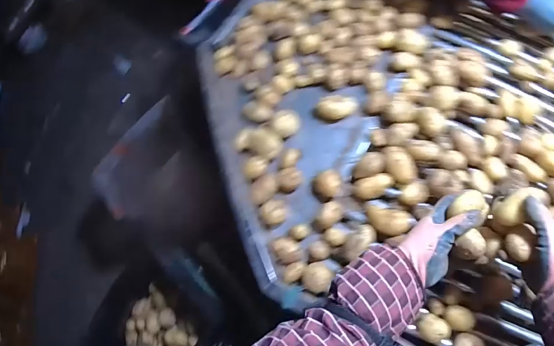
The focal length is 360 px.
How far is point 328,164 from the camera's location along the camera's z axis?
603mm

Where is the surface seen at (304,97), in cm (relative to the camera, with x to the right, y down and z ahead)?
(4.8, -14.3, 68.2)

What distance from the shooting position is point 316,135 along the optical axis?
61.9cm

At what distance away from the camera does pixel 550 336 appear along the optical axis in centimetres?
27.5

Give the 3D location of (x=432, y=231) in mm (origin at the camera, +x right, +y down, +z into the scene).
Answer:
(176, 68, 382)

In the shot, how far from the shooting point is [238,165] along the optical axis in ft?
2.044

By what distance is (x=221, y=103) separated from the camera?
67.3 cm

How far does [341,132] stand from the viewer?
2.000 feet

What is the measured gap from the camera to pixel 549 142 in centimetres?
46.6

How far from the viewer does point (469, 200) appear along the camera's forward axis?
392 millimetres

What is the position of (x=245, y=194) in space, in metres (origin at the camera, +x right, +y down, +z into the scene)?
(-0.053, 0.035, 0.603)

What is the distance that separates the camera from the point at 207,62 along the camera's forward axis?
70.0 cm
